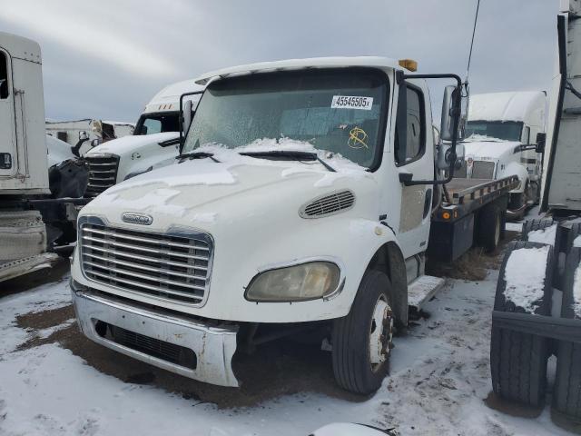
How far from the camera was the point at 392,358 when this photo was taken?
12.2 feet

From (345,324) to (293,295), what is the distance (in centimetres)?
47

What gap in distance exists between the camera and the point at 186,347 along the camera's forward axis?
260 centimetres

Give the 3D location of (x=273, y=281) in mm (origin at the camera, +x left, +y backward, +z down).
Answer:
(93, -2592, 350)

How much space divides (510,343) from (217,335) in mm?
1784

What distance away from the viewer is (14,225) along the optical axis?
5.10m

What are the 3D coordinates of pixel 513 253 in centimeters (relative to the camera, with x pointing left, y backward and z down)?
(-153, -320, 25)

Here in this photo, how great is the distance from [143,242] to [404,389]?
78.6 inches

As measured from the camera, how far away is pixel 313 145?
3549 mm

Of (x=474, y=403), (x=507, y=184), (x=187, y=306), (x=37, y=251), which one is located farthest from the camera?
(x=507, y=184)

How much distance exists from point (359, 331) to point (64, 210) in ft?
15.5

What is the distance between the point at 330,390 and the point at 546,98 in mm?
13836

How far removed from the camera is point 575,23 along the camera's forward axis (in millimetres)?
3760

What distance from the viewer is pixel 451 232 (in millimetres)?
5242

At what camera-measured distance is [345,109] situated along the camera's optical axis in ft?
11.7

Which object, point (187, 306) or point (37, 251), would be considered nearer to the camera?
point (187, 306)

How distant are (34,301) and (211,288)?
3.48 m

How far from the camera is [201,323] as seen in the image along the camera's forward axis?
2.58 m

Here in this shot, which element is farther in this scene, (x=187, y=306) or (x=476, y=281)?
(x=476, y=281)

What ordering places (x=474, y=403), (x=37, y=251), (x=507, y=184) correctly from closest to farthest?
(x=474, y=403) → (x=37, y=251) → (x=507, y=184)

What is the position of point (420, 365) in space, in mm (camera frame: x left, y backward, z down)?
(-998, -3582, 1131)

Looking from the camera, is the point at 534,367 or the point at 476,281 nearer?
the point at 534,367

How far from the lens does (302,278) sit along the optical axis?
8.63 feet
